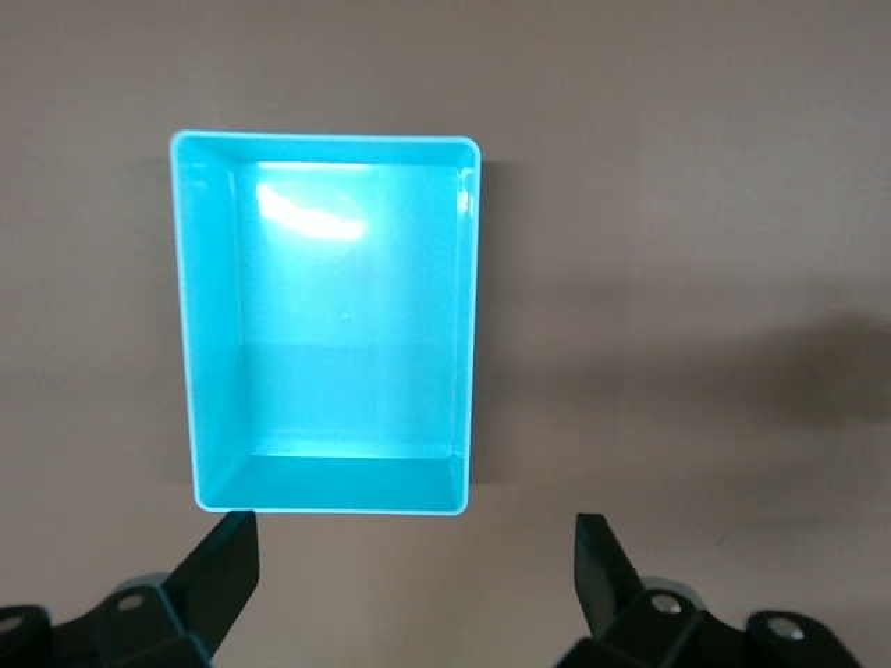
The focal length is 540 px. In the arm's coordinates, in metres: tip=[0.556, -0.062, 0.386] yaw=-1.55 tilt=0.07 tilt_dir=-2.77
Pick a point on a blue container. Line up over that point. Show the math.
Blue container: at (326, 249)
Where the gripper would land: (430, 340)
Gap right in the picture ≈ -0.099 m
Gap up in the picture ≈ 0.094 m
Picture right, in the arm's axes = (cos(yaw), sin(yaw)) = (cos(-1.55), sin(-1.55)) = (0.021, -1.000)
Picture up, in the arm's axes = (-sin(yaw), cos(yaw)) = (1.000, 0.021)
Move = gap right * picture right + gap up * picture up = -0.099 * (0.021, -1.000) + 0.094 * (1.000, 0.021) = (0.092, 0.101) m
Target = tip + move = (0.556, -0.062) + (0.092, 0.101) = (0.648, 0.039) m
Distance to move = sqrt(0.092^2 + 0.101^2) = 0.137 m
Lined up before moving (within 0.02 m)? 0.137 >= 0.02, so no
